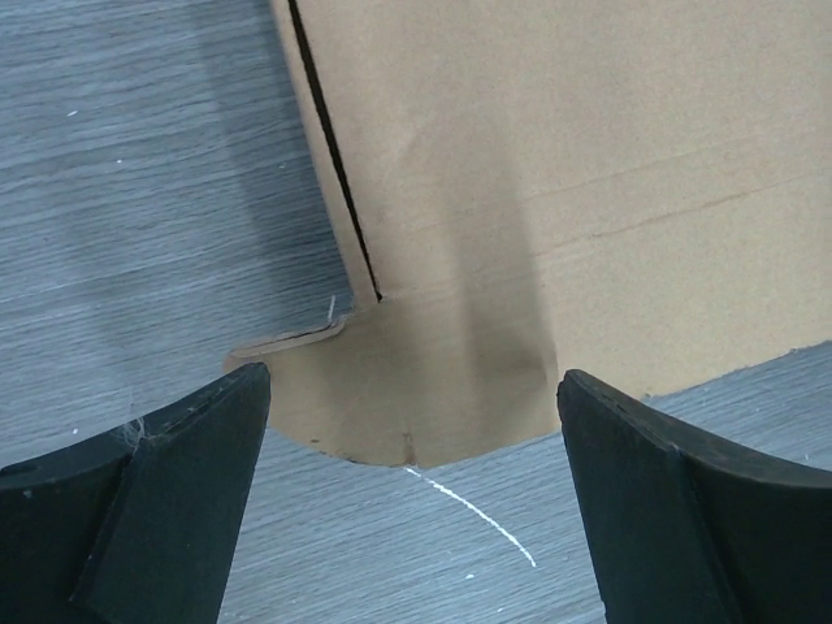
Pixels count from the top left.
[INFO] distance from fingertips to the cardboard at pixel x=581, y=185 (m): 0.075
